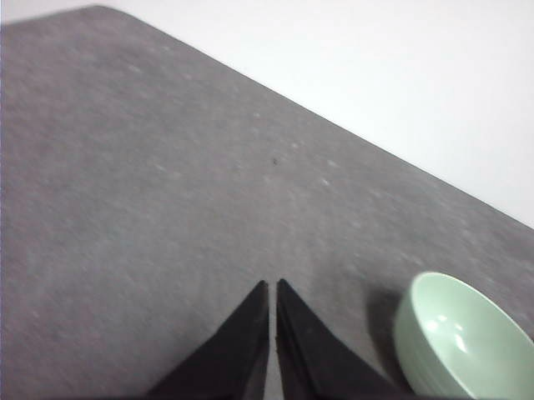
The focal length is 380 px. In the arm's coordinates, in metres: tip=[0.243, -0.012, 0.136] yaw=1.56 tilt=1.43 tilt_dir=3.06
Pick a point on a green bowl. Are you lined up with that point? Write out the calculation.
Green bowl: at (460, 342)
Going straight down, the gripper lands: below the picture
Error right in the picture: about 0.236 m
Error up in the picture: about 0.142 m
Picture right, in the arm's axes = (cos(yaw), sin(yaw)) = (cos(1.56), sin(1.56)) = (0.011, 1.000)
Picture up, in the arm's axes = (-sin(yaw), cos(yaw)) = (-1.000, 0.011)
Move = error right * picture right + error up * picture up = 0.236 * (0.011, 1.000) + 0.142 * (-1.000, 0.011) = (-0.139, 0.238) m
Goal = tip + move = (0.243, -0.012) + (-0.139, 0.238) = (0.104, 0.226) m
Distance to move = sqrt((-0.139)^2 + 0.238^2) = 0.276 m
Lined up (within 0.02 m)? 0.276 >= 0.02, so no
